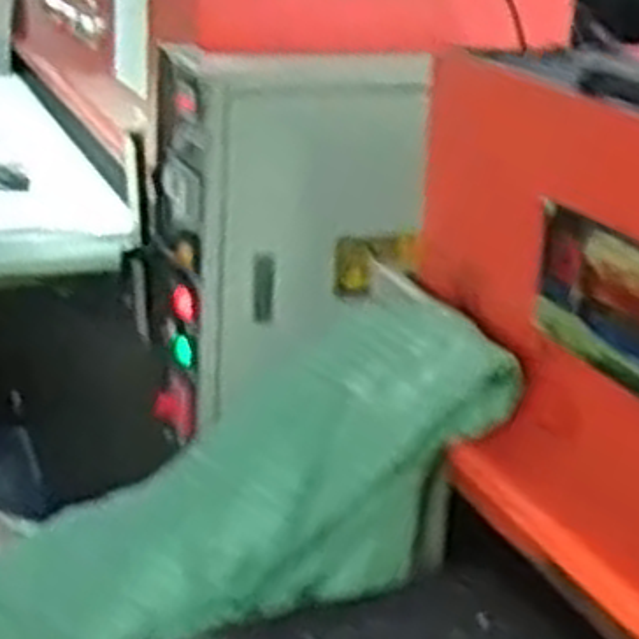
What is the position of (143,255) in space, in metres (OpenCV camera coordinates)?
(-0.233, -0.085, 1.750)

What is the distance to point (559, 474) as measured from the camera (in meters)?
1.00

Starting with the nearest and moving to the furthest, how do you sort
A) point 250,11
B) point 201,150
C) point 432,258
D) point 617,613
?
1. point 617,613
2. point 432,258
3. point 201,150
4. point 250,11

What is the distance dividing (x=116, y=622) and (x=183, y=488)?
0.12 m

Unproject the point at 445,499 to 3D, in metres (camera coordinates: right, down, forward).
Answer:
(0.104, 0.148, 1.129)

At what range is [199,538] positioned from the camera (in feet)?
3.46

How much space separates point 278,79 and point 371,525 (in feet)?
1.98

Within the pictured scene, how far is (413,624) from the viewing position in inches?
39.77

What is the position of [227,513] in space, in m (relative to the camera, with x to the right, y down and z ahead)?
(-0.072, 0.149, 1.054)

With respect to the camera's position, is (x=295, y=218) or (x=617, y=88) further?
(x=295, y=218)

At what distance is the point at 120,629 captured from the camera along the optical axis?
41.31 inches

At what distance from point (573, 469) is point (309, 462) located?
0.646ft

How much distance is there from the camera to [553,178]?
0.98 m

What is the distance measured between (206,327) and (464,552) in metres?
0.55

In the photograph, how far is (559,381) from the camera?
1.00m

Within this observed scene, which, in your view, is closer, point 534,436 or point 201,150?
point 534,436

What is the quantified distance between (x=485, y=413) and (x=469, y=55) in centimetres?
28.6

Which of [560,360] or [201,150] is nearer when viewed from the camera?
[560,360]

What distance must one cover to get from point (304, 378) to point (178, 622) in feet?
0.69

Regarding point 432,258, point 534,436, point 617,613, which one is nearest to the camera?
point 617,613

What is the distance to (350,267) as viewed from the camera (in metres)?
1.59

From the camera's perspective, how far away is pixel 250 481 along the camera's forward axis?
1048mm

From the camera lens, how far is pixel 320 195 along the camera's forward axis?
154.7cm
